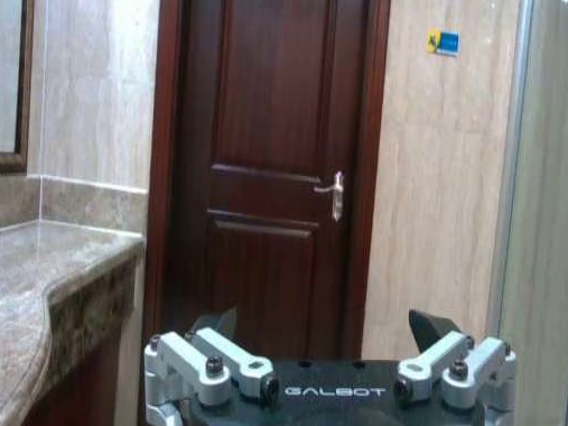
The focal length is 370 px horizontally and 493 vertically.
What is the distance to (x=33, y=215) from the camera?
50.51 inches

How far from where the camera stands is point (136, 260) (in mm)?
1341

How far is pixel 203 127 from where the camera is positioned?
1421mm

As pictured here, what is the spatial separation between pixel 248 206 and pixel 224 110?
29.4 cm

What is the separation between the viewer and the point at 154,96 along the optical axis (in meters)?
1.304

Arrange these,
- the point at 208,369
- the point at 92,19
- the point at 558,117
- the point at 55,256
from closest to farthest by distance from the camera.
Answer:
1. the point at 208,369
2. the point at 55,256
3. the point at 558,117
4. the point at 92,19

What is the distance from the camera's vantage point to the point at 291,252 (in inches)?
57.35

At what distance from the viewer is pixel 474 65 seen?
52.83 inches

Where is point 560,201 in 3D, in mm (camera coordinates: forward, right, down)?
(1125, 896, -29)

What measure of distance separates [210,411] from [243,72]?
1.369 metres

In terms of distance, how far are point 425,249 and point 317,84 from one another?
635 millimetres

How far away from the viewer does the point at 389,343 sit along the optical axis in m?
1.383

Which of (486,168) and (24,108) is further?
(486,168)

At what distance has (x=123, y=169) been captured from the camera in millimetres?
1335

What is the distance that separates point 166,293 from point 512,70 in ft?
4.807

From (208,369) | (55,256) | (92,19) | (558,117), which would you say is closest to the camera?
(208,369)

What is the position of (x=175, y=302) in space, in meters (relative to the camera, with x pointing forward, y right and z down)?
(1.458, -0.419, 0.258)

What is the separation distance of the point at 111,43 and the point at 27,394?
42.22 inches

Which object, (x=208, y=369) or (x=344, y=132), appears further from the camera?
(x=344, y=132)

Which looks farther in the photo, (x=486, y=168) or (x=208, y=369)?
(x=486, y=168)

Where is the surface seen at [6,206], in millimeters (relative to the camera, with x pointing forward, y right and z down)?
(1155, -839, -15)

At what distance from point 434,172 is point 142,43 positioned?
1.127 meters

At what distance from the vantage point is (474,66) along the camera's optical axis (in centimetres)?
134.2
